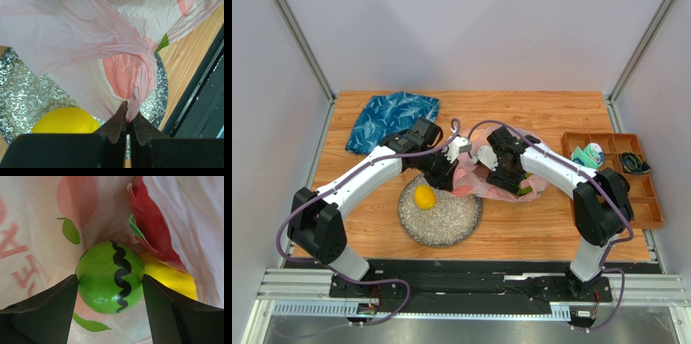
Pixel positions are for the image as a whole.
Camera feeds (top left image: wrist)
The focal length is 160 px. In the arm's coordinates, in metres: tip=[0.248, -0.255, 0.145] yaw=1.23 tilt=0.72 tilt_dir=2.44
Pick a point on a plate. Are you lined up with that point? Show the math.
Plate: pixel (19, 99)
Spot straight below the gripper: (106, 81)
Error right in the picture ≈ -0.132 m
Error up in the picture ≈ -0.018 m
Picture right, in the arm's axes = (cos(yaw), sin(yaw)) = (cos(1.23), sin(1.23)) = (0.334, 0.942)
Picture up, in the arm's axes = (-sin(yaw), cos(yaw)) = (-0.942, 0.334)
Move = error right × picture right + error up × picture up = -0.132 × (0.334, 0.942) + (-0.018) × (-0.942, 0.334) = (-0.027, -0.130) m
Target = tip + move = (0.248, -0.255) + (-0.027, -0.130) = (0.221, -0.385) m
Distance to move = √((-0.027)² + (-0.130)²) = 0.133 m
Lined up (within 0.02 m)? 0.133 ≥ 0.02, so no
